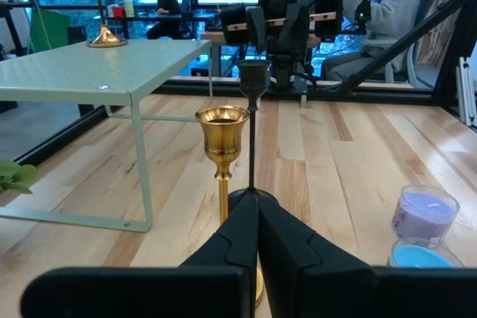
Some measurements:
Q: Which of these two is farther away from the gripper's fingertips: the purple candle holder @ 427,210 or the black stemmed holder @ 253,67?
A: purple candle holder
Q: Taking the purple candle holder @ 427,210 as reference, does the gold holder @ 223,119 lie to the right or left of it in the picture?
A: left
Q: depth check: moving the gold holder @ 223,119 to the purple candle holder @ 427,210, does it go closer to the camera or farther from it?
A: farther
